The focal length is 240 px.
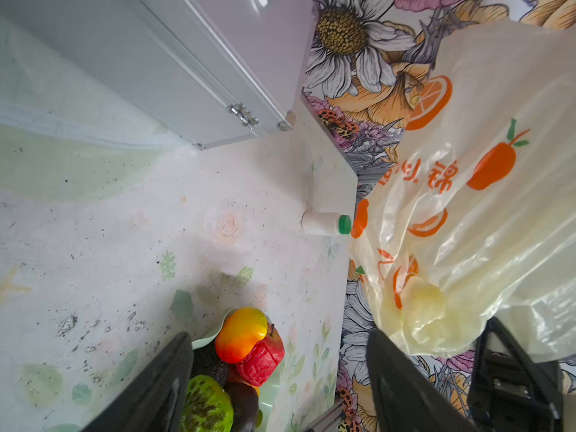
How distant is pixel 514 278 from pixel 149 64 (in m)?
0.363

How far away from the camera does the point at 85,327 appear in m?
0.240

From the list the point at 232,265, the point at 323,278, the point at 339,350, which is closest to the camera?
the point at 232,265

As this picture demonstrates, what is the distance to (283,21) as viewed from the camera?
237mm

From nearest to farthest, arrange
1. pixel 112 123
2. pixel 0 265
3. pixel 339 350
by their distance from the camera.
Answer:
pixel 0 265 < pixel 112 123 < pixel 339 350

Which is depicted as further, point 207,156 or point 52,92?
point 207,156

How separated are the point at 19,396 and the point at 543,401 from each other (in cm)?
47.3

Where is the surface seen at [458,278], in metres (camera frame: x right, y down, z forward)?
(0.158, 0.054, 0.232)

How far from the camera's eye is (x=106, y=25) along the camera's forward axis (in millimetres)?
177

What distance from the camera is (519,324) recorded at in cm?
25.1

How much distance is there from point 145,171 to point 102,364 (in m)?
0.200

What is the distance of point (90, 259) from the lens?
24.1 cm

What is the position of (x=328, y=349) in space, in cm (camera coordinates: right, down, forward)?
(11.4, 36.0, 71.6)

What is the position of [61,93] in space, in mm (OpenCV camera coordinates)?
(-213, -108, 218)

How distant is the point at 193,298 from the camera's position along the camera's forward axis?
0.342 metres

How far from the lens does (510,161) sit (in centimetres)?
19.6

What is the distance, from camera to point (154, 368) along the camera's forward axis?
2.82 inches

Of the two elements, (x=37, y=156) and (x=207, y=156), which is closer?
(x=37, y=156)

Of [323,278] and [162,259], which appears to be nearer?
[162,259]

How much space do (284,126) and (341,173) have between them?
55.4 cm

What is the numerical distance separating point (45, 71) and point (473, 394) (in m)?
0.527

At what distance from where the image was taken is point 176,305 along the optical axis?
0.320m

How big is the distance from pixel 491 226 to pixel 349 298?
0.734 metres
